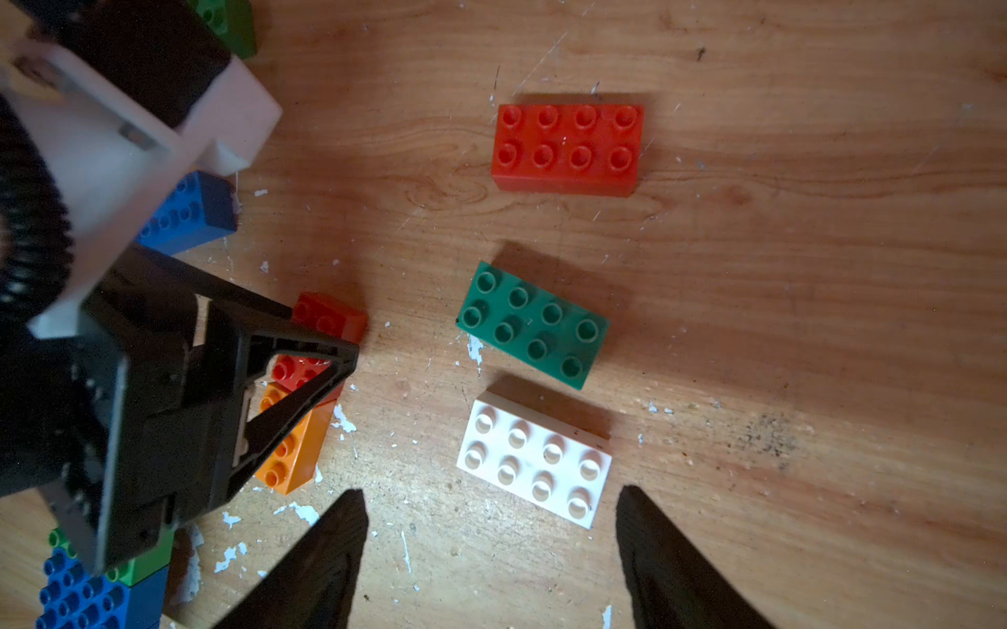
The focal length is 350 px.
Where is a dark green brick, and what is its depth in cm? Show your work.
Location: (515, 315)
Edge pixels: (467, 295), (596, 356)
Apparent size = √((596 - 467)² + (356 - 295)²) = 143 px
Actual size ≈ 6.3 cm
Depth = focal length · actual size / apparent size = 350 · 6.3 / 143 = 15.4 cm
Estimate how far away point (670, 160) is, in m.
0.163
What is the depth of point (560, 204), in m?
0.175
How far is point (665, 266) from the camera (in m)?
0.163
